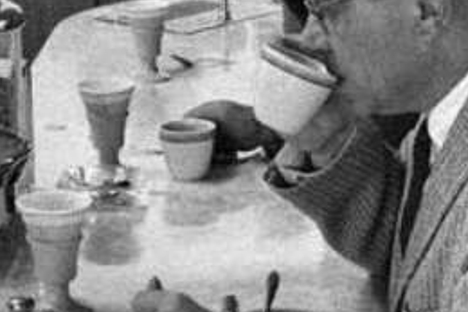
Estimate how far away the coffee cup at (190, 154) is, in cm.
324.8
